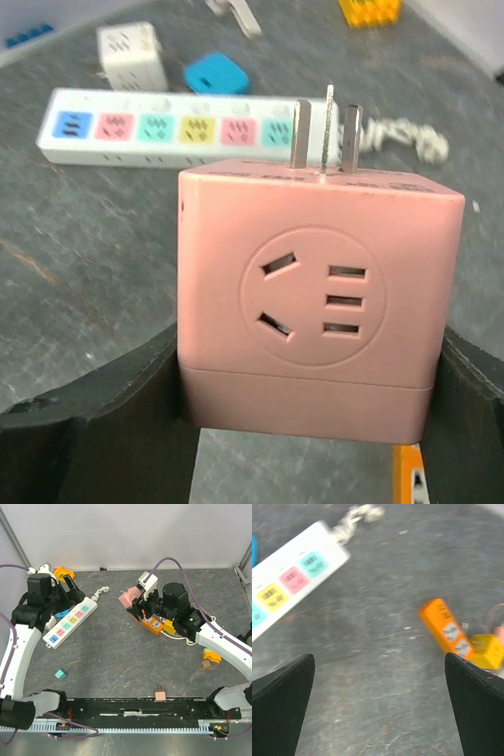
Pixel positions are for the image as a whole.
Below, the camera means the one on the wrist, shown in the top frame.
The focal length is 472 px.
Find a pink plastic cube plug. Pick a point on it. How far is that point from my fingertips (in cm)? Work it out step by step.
Where the fingertips would meet: pixel (308, 316), depth ≈ 15.0 cm
Pink plastic cube plug: pixel (317, 283), depth ≈ 9.7 cm
Ahead = object depth - fingertip depth = 9.7 - 15.0 = -5.3 cm
Right of the fingertips ≈ 0.2 cm
Down from the fingertips ≈ -1.2 cm
Distance = √(ahead² + right² + down²) = √((-5.3)² + 0.2² + (-1.2)²) = 5.4 cm
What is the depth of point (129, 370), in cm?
9.4
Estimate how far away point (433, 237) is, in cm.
9.4
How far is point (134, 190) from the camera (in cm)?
47.9
